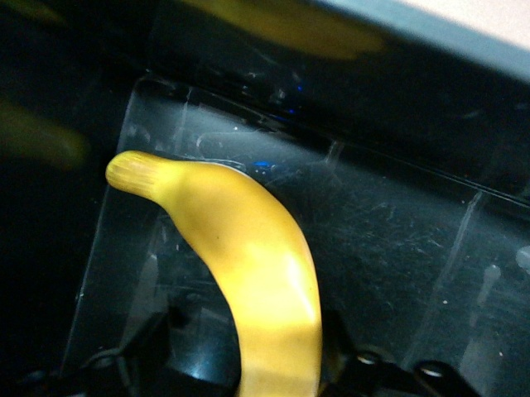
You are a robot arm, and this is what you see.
Q: As viewed from the wrist camera, by how much is the banana near (251, 243) above or below the gripper's line?
A: The vertical component of the banana near (251, 243)'s offset from the gripper axis, in the wrist image, is 0.053 m up.
Q: Which direction and how far sideways to align the fingertips with the banana near (251, 243)?
A: Laterally, the banana near (251, 243) lies away from the gripper tips by 0.005 m right.
Q: Need depth of the banana near (251, 243) from the camera.
A: The range from the camera to the banana near (251, 243) is 0.109 m.
